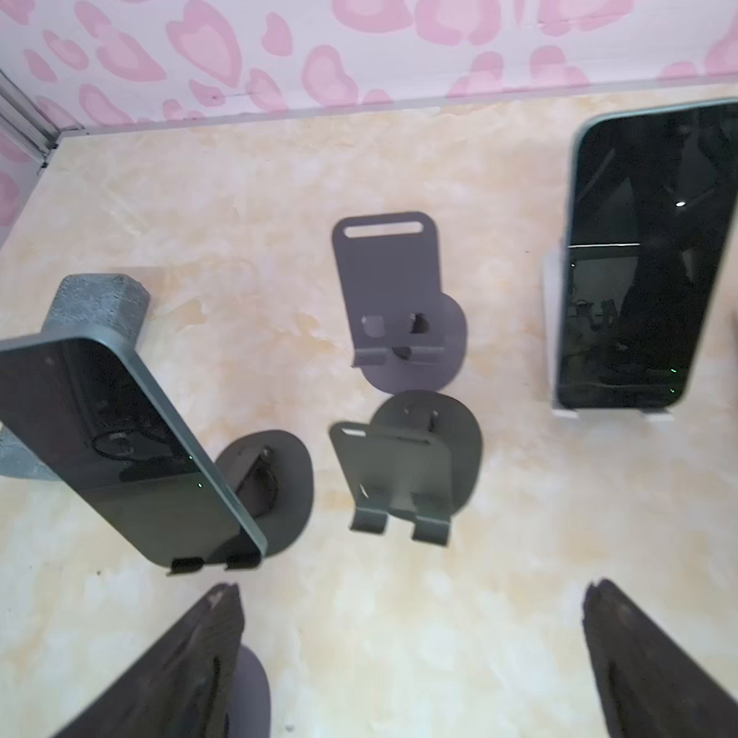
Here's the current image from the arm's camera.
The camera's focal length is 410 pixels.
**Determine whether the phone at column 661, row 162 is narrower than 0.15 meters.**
yes

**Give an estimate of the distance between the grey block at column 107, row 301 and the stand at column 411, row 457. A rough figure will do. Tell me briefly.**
About 0.30 meters, straight-line.

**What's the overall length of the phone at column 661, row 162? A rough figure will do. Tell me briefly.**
around 0.14 meters

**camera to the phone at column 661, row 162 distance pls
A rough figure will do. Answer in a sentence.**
It's roughly 0.18 meters from the lens.

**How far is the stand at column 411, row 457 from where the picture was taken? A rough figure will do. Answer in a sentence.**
The camera is 0.20 meters from the stand at column 411, row 457.

